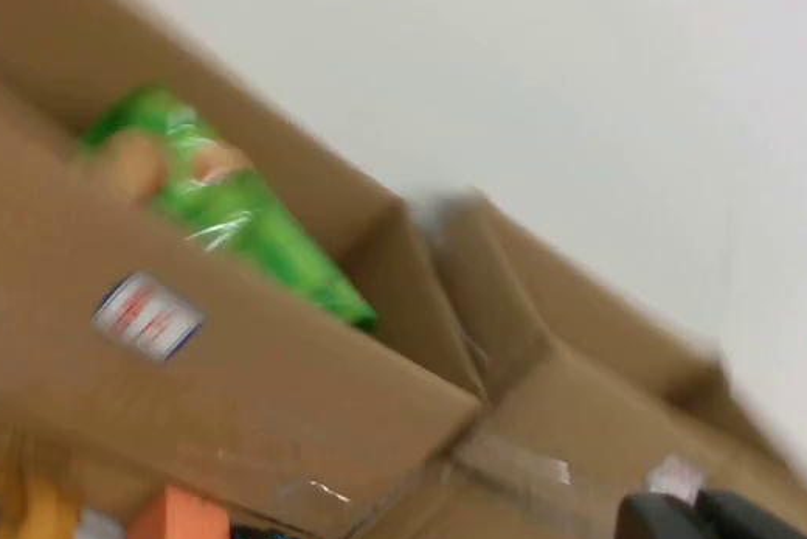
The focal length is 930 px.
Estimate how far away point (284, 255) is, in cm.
50.4
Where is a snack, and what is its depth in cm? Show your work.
Pixel: (162, 159)
Edges: (102, 119), (344, 277)
Size in the image = sqrt((344 - 102)^2 + (277 - 119)^2) = 289 px
True size ≈ 15.4 cm
Distance from the camera = focal length * true size / size in the image = 930 * 15.4 / 289 = 49.6 cm
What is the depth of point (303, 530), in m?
0.474
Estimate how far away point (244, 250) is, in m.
0.498
